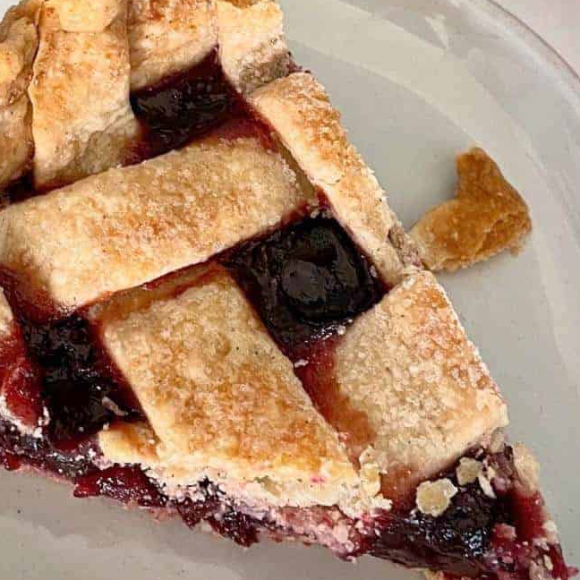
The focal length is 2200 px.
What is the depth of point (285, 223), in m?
0.350
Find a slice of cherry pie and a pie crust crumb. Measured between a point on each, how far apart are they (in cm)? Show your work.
Slice of cherry pie: pixel (160, 277), depth ≈ 34.1 cm
Pie crust crumb: pixel (473, 217), depth ≈ 36.4 cm
Gap across the image ≈ 5.1 cm
Depth gap = 36.4 - 34.1 = 2.3 cm
Distance = √(gap across the image² + depth gap²) = √(5.1² + 2.3²) = 5.6 cm
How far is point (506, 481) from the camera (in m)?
0.337
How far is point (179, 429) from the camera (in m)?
0.327
